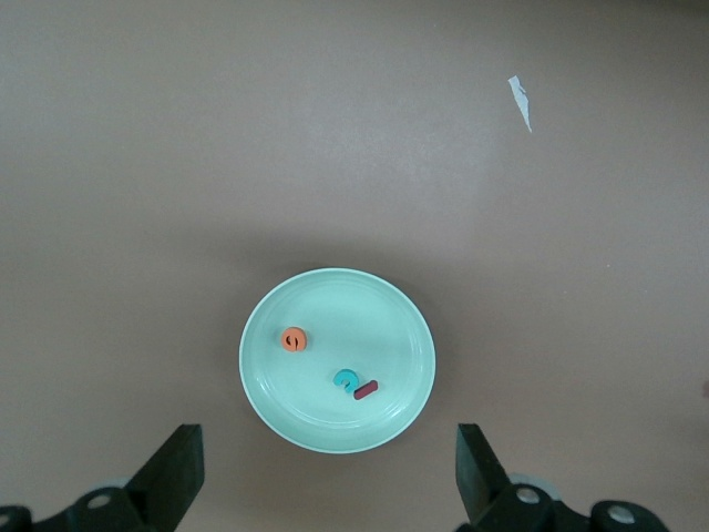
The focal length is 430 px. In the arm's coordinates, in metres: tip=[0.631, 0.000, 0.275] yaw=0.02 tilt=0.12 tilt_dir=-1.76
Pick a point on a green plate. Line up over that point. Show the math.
Green plate: pixel (362, 327)
Going straight down, the gripper lands at: (354, 278)
Offset right in the image ≈ 0.007 m
Offset up in the image ≈ -0.053 m
Image right, in the arm's axes = (cos(yaw), sin(yaw)) = (cos(0.02), sin(0.02)) = (1.000, 0.020)
Image up, in the arm's axes = (-sin(yaw), cos(yaw)) = (-0.020, 1.000)
Move = offset right · image right + offset up · image up = 0.007 · (1.000, 0.020) + (-0.053) · (-0.020, 1.000) = (0.008, -0.053) m
Goal = tip + move = (0.631, 0.000) + (0.008, -0.053) = (0.639, -0.053) m
Distance to move = √(0.008² + (-0.053)²) = 0.054 m
Lined up already (within 0.02 m)? 0.054 ≥ 0.02, so no
